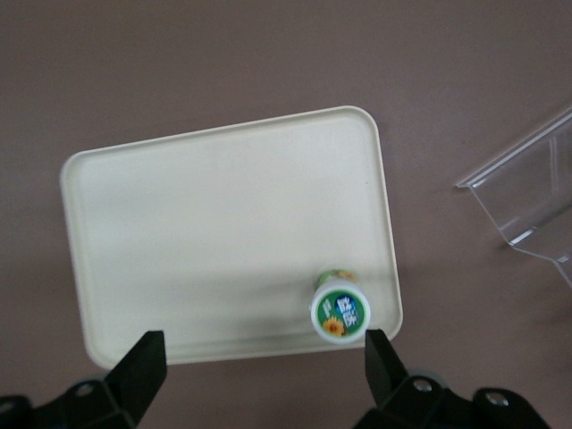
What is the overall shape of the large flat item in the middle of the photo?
Rectangular with rounded corners
How far is the tray seen at (223, 223) to the spot seen at (340, 308), in metres?
About 0.163 meters.
Estimate how far from the lens the spot seen at (340, 308) is. [metres]
Somewhere near 0.313 meters.
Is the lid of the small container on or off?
The lid is on, and the container appears to be shut.
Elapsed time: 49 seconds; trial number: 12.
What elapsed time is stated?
49 seconds
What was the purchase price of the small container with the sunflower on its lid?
The purchase price cannot be determined from the photo.
From where this photo was taken, how far away is the point at (555, 87), in metres?
Roughly 0.351 meters from the viewpoint.
the depth at the point at (545, 368), in metres?
Roughly 0.360 meters.
